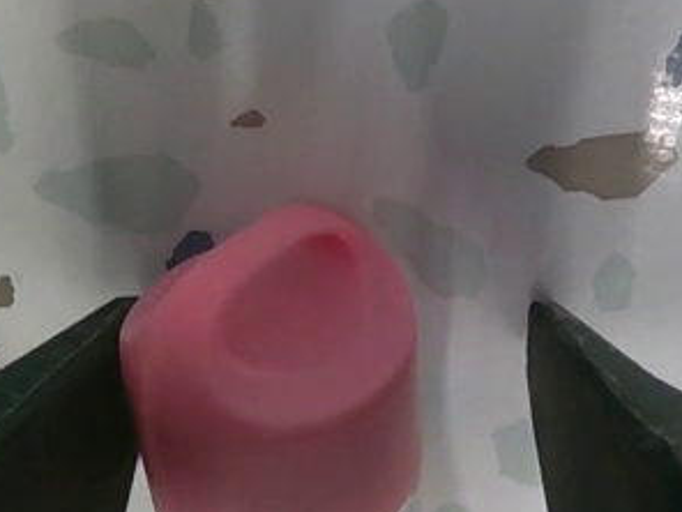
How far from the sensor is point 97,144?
0.458ft

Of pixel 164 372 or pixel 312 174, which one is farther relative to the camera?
pixel 312 174

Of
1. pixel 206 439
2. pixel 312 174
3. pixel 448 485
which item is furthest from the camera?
pixel 448 485

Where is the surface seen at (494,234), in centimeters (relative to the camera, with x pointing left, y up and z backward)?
(-2.4, 0.4, -14.1)

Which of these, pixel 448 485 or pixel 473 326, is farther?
pixel 448 485

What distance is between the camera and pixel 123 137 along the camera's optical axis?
5.45 inches

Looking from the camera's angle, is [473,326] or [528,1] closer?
[528,1]

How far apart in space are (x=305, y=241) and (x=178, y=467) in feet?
0.110

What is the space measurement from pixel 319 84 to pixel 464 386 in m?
0.065

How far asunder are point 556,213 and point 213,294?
2.15 inches

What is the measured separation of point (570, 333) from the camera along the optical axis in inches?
4.82

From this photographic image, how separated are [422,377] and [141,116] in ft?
0.223

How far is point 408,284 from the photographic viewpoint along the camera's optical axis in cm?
14.9

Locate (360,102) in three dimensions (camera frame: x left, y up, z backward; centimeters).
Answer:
(-0.3, 2.2, -12.9)

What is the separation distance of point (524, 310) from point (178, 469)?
0.063m

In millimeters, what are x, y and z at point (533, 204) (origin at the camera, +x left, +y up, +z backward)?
(-30, 8, -136)

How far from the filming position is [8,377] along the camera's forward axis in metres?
0.107

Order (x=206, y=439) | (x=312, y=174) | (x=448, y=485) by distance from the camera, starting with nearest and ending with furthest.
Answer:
(x=206, y=439)
(x=312, y=174)
(x=448, y=485)

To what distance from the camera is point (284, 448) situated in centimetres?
11.4

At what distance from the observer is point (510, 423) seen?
0.168 m

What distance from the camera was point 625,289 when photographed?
0.145 m

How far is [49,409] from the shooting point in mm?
101

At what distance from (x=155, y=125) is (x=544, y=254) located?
6.4 cm
